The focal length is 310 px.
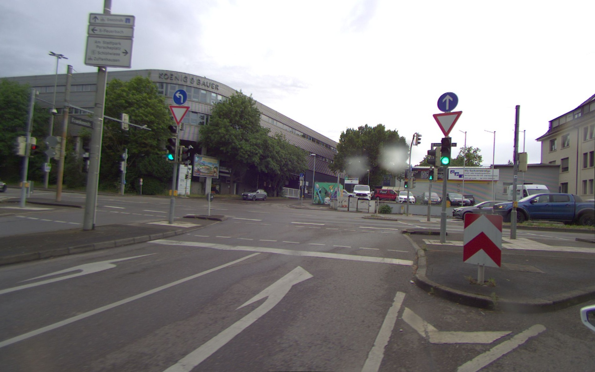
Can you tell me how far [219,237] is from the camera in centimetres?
862

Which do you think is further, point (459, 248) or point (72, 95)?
point (72, 95)

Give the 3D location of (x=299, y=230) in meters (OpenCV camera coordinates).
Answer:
(0.00, 1.38, 10.32)

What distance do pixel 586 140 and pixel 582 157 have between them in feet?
6.89

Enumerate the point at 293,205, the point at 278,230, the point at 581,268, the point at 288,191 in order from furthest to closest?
the point at 288,191 > the point at 293,205 > the point at 278,230 > the point at 581,268

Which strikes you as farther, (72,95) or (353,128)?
(353,128)

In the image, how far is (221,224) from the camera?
1149cm

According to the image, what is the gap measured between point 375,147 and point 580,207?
171 feet

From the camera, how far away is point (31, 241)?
21.6 ft

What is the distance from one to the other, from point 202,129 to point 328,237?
125 ft

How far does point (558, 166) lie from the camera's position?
141 feet

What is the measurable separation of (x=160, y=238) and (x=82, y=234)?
1.79 metres

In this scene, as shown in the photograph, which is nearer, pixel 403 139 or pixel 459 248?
pixel 459 248

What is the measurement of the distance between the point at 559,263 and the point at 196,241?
315 inches

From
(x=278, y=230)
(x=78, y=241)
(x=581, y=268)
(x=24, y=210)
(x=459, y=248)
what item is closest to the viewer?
(x=459, y=248)

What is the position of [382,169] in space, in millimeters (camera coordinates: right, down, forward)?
(21204, -4669, 78070)

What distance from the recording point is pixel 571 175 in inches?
1566

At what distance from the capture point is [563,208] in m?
16.6

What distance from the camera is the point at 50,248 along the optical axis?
6098 mm

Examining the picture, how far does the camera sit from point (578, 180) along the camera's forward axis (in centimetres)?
3855

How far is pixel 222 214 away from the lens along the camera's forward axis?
14.2m

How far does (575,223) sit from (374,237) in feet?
38.4

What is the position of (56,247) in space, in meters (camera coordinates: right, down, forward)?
(-4.86, 1.14, 6.08)
